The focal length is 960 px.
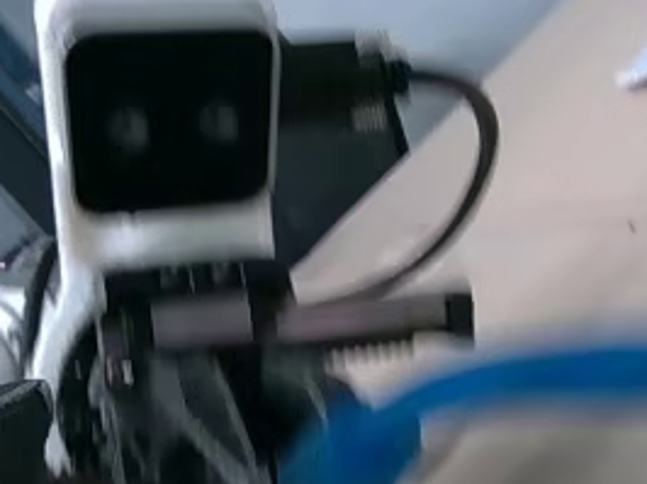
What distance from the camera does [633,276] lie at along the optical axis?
1.224 ft

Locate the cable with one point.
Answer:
[633,378]

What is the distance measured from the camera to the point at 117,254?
19.9 centimetres

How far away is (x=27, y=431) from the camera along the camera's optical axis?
96 mm

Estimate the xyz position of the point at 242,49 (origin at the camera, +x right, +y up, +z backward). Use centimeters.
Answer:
(-1.6, 3.7, -19.0)

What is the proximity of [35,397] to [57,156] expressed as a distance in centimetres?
10.4

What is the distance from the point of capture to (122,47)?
18.3cm

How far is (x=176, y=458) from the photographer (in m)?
0.175

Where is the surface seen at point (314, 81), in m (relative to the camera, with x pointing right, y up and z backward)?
(-0.002, 0.035, -0.213)

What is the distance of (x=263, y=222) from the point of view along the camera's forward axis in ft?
0.687

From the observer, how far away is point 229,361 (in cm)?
18.1

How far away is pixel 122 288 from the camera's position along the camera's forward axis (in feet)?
0.623
